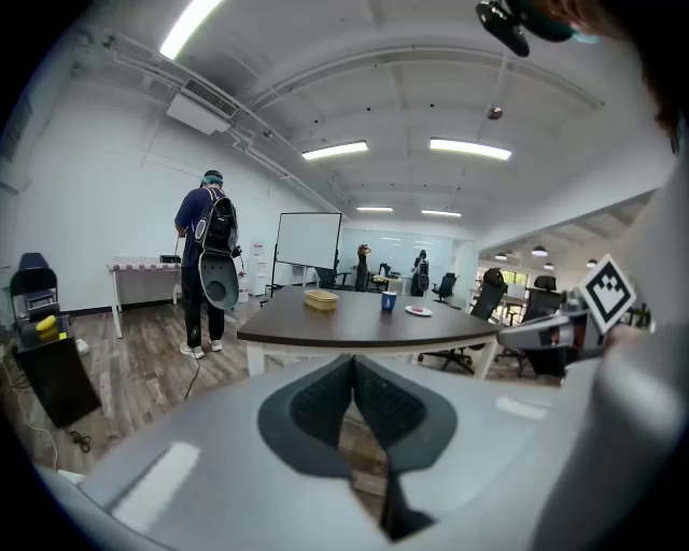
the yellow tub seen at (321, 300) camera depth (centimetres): 72
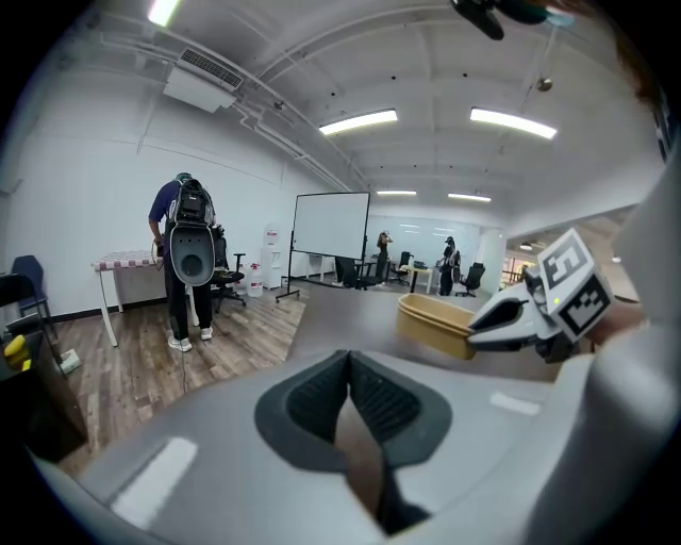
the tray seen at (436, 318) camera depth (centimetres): 23
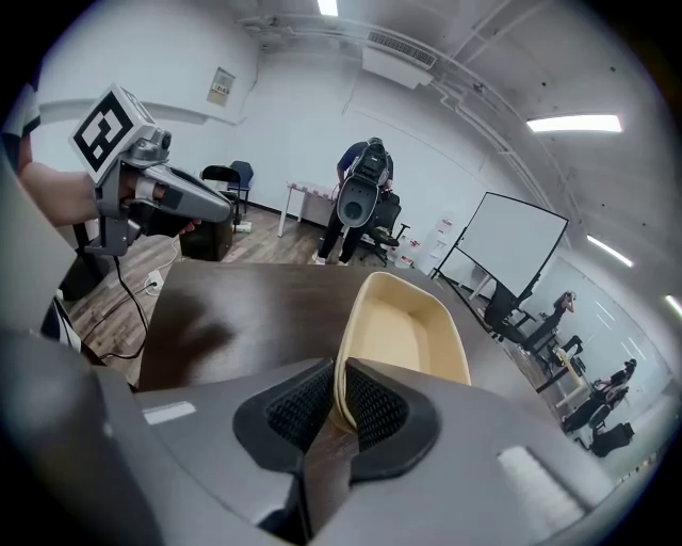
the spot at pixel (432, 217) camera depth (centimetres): 278
